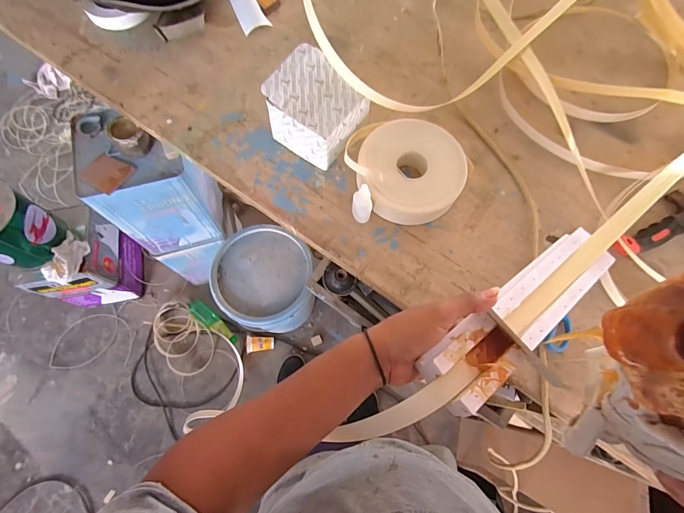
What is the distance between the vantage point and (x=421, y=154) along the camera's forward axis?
1.965ft

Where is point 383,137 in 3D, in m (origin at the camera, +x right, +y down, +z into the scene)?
(0.069, -0.198, 0.602)

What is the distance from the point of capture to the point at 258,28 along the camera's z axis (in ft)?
2.445

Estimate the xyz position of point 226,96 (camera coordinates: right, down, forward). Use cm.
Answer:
(-22.0, -30.5, 68.7)

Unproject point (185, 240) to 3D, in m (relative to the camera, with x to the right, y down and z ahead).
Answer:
(-0.465, -0.047, 1.075)

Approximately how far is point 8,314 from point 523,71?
1.919 m

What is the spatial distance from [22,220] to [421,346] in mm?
1186

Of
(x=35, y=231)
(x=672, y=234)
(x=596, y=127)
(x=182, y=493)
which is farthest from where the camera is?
(x=35, y=231)

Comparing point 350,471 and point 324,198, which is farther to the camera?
point 324,198

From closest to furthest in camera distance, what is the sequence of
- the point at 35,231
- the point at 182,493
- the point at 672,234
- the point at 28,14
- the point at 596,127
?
the point at 182,493 → the point at 672,234 → the point at 596,127 → the point at 28,14 → the point at 35,231

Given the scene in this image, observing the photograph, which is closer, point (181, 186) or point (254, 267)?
point (181, 186)

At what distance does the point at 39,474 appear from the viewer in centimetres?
122.5

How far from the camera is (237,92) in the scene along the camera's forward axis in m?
0.689

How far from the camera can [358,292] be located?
0.740 meters

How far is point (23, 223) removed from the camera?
99.8 centimetres

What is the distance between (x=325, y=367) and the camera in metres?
0.319

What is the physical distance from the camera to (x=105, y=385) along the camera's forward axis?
130.1cm

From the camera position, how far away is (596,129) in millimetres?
678

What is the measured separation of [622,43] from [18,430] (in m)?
2.085

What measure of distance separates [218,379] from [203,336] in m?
0.172

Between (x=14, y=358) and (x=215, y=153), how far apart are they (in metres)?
1.343

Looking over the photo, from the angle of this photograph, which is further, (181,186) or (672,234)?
(181,186)

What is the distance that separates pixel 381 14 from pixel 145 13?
1.595ft
